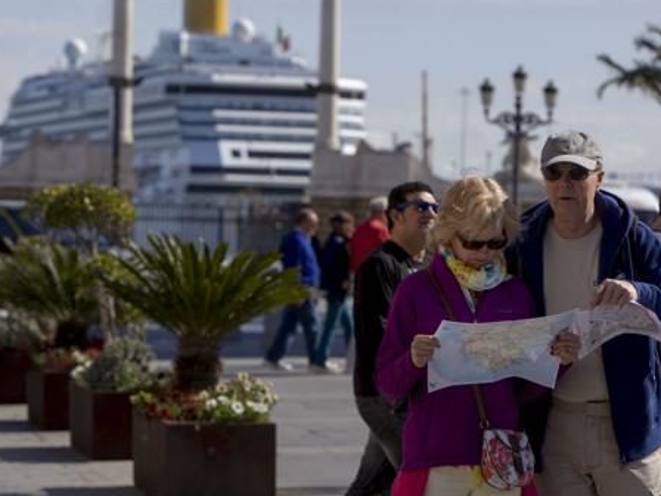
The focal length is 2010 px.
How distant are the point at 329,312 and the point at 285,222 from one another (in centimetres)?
2628

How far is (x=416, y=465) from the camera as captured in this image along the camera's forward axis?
558 cm

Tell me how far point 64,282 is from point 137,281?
12.0ft

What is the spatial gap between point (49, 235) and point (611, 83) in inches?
1235

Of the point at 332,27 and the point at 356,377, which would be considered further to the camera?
the point at 332,27

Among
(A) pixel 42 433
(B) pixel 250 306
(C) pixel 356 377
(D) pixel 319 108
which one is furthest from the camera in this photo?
(D) pixel 319 108

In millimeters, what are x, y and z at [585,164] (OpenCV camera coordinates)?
(709, -232, 5578)

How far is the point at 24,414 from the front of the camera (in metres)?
15.8

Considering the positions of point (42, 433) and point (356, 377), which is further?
point (42, 433)

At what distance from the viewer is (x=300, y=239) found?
64.7 feet

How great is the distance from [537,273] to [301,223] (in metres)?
14.3

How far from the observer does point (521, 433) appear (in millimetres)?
5518

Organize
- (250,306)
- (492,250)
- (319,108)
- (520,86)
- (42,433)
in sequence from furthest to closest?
(319,108), (520,86), (42,433), (250,306), (492,250)

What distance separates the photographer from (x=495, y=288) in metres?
5.61

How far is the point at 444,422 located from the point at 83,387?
750cm

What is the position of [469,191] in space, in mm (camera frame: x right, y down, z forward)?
(387, -158, 5568)

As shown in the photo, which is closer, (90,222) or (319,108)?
(90,222)

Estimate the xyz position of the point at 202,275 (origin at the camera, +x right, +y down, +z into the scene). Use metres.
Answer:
(-0.71, 0.15, 11.22)

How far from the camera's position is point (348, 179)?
170 feet

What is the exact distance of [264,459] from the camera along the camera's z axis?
10367 mm

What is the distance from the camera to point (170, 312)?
11.3 metres

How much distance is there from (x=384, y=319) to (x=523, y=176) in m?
43.0

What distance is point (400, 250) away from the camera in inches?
296
